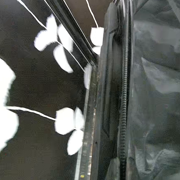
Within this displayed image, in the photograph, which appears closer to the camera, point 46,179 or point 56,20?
point 46,179

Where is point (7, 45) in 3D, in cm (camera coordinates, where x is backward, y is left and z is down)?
(-29.0, 14.6, -7.6)

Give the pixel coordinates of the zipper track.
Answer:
(124, 94)

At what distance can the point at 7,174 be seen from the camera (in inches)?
10.94

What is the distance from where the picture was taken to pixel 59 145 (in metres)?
0.402

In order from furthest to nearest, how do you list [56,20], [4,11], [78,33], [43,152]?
[78,33]
[56,20]
[43,152]
[4,11]

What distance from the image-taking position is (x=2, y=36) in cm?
28.4

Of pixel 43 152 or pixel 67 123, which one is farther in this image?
pixel 67 123

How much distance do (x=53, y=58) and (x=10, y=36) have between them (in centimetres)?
11.6

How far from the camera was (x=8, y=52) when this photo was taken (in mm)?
292

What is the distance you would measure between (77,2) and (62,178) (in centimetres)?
46.4

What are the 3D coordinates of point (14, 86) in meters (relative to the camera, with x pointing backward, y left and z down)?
(-0.299, 0.136, -0.007)

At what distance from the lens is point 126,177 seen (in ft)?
0.247

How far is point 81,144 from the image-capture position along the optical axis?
50.1cm

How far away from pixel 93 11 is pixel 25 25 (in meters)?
0.204

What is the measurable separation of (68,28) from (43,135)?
0.302m

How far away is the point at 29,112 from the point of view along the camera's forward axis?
32.5cm

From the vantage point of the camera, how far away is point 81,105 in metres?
0.519
